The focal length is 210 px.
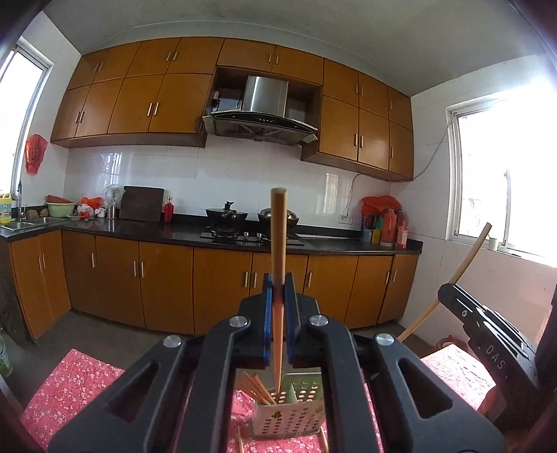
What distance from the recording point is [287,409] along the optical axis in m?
0.232

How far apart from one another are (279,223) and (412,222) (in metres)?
2.276

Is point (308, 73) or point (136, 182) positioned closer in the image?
point (308, 73)

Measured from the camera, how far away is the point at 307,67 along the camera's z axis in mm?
1494

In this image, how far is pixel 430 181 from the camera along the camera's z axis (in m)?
1.663

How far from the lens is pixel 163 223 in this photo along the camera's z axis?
5.348 ft

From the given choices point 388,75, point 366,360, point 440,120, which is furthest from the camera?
point 388,75

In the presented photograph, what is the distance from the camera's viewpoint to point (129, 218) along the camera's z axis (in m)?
1.577

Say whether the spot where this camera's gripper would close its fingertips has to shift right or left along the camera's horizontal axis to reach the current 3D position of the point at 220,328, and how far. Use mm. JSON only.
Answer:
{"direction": "left", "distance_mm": 21}

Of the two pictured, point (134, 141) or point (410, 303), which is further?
point (410, 303)

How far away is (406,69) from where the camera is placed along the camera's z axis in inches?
55.95

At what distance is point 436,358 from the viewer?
47.1 cm

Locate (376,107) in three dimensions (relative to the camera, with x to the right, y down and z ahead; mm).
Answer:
(970, -1175, 1695)

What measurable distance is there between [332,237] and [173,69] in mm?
2161

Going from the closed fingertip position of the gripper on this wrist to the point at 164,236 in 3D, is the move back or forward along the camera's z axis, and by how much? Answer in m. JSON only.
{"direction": "forward", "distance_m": 1.132}

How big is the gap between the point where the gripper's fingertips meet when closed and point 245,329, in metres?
0.057

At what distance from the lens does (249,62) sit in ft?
4.533

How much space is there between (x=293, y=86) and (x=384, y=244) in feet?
5.589

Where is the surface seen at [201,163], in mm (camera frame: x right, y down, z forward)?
(-686, -569, 1774)

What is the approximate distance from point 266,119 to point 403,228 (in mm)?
1526

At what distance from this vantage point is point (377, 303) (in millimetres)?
1689

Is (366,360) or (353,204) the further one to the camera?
(353,204)

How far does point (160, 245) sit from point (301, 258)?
948 mm

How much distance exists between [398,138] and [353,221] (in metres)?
1.008

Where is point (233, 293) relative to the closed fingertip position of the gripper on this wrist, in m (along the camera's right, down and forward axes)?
(-0.300, 0.411, 1.252)

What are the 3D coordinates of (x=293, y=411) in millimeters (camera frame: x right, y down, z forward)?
(25, 280, 237)

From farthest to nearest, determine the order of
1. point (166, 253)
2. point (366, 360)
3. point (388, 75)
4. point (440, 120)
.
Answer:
point (388, 75), point (440, 120), point (166, 253), point (366, 360)
